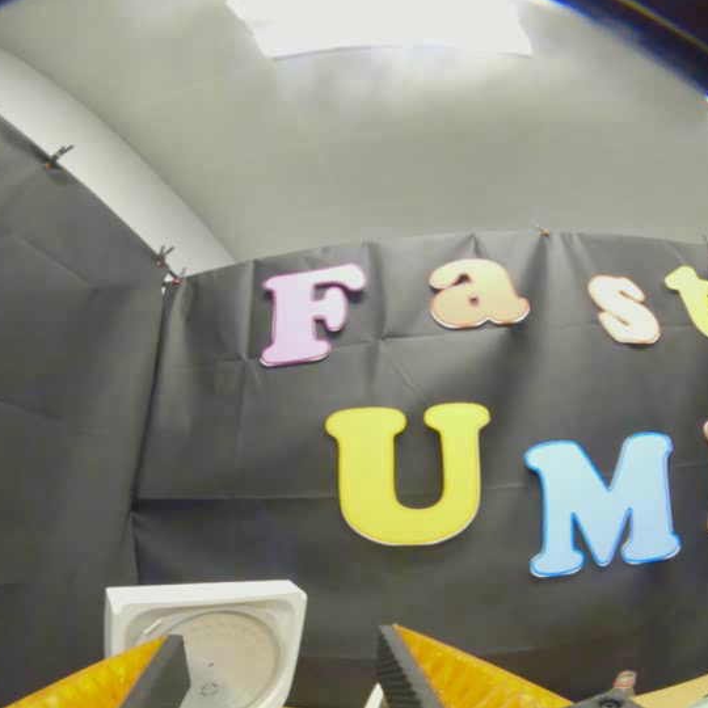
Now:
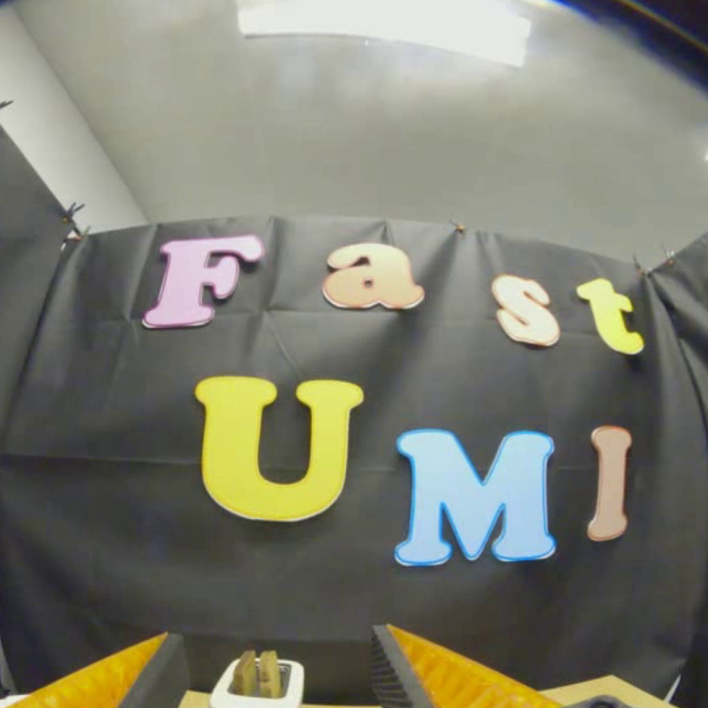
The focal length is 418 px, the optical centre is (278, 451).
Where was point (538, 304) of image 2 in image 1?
[634, 302]
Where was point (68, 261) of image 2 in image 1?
[173, 305]
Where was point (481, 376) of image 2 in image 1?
[595, 382]
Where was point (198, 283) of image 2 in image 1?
[309, 318]
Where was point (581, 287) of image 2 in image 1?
[668, 278]
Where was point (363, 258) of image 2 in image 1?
[463, 276]
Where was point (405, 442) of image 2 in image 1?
[532, 456]
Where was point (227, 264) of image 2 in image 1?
[333, 295]
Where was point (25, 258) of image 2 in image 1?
[130, 305]
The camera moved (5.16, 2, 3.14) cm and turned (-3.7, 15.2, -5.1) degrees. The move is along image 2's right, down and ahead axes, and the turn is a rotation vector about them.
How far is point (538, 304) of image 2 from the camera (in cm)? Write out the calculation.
Match in image 1: (634, 302)
Lens distortion: too large to triangulate
Estimated depth: about 92.2 cm
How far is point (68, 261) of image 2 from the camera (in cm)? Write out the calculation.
Match in image 1: (173, 305)
Lens distortion: too large to triangulate
Estimated depth: about 113.9 cm
